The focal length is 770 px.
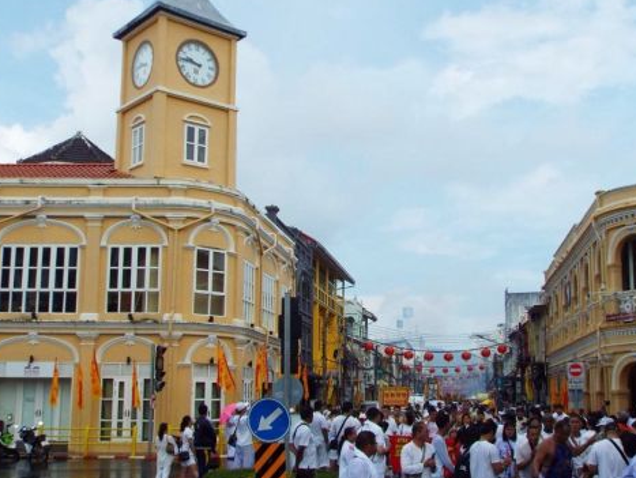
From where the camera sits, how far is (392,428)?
58.9 ft

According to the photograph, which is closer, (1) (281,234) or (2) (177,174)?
(2) (177,174)

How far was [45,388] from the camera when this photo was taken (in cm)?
2914

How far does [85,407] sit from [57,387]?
1279mm

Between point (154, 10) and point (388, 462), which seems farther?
point (154, 10)

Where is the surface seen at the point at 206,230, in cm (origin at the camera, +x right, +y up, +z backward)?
(-422, 28, -2979)

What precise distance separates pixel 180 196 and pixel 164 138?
117 inches

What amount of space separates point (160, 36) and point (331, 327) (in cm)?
2673

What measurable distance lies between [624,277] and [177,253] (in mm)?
15838

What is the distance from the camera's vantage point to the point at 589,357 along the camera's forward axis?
2562 cm

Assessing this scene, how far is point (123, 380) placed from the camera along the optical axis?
28.5 m

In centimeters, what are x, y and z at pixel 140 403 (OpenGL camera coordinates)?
(-638, -598, -2812)

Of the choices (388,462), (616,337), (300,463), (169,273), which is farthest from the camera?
(169,273)

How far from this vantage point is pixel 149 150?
1239 inches

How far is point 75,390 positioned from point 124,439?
253 centimetres

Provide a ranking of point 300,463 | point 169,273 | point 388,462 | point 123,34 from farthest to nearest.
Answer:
point 123,34 > point 169,273 > point 388,462 > point 300,463

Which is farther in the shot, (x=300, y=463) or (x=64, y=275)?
(x=64, y=275)

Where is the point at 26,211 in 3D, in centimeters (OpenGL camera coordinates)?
(-1082, 97, -2972)

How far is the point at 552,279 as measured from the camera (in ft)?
121

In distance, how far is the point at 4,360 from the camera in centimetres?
2908

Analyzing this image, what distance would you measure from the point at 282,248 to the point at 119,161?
865 cm

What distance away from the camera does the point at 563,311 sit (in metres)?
33.0

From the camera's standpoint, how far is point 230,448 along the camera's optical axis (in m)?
19.1
